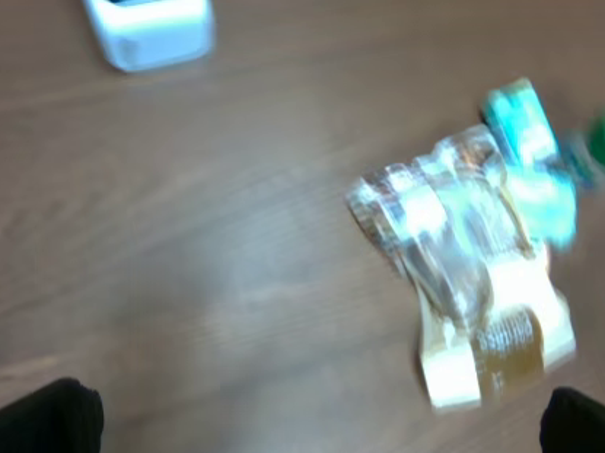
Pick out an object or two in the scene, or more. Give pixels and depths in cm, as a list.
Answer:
- bag (474, 268): 42.8 cm

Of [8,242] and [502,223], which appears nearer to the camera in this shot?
[8,242]

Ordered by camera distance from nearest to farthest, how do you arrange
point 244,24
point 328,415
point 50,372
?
point 50,372 → point 328,415 → point 244,24

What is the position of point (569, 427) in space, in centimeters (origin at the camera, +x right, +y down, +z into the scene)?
(4.9, 3.7, 8.4)

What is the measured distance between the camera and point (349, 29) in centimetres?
49.3

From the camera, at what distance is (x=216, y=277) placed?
42.2cm

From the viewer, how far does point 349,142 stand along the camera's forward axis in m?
0.47

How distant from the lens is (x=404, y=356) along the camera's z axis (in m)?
0.44

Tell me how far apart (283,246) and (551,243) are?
0.27 meters

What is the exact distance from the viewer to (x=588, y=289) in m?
0.49

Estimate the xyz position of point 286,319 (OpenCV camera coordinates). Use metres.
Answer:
(-0.014, 0.084, 0.427)

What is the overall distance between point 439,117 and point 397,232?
14.7 centimetres

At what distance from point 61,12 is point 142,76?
0.09 meters

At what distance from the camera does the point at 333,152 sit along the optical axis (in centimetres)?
46.5

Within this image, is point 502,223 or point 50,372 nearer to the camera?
point 50,372

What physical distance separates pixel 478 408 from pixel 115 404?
1.081 ft

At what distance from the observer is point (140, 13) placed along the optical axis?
15.23 inches

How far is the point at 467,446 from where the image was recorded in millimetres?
436
